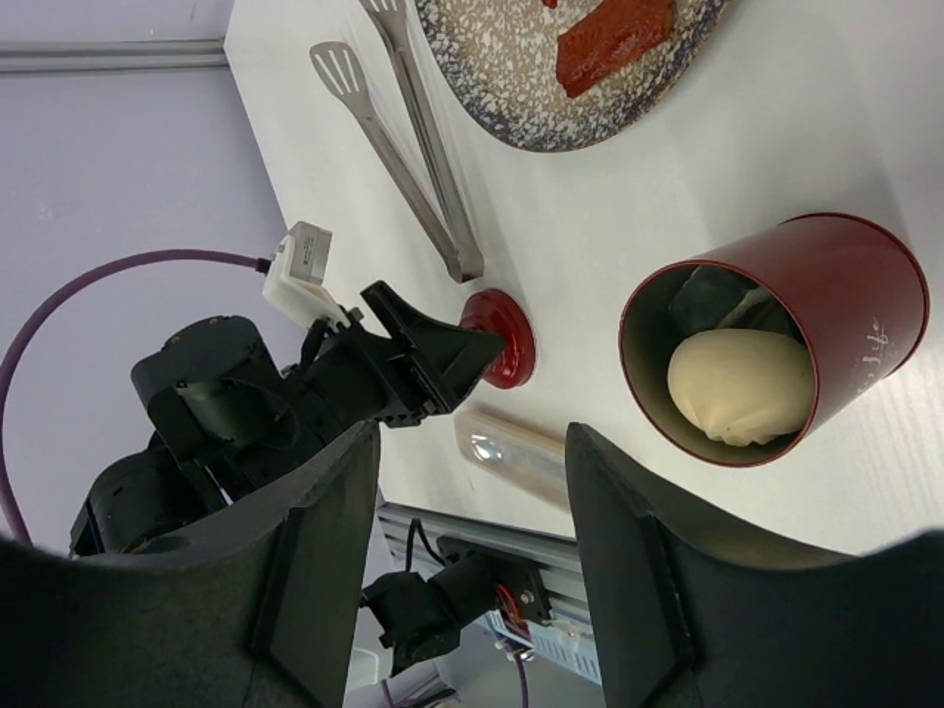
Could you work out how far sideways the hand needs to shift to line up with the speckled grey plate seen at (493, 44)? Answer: 1.3 centimeters right.
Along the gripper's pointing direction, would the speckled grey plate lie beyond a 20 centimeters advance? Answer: Yes.
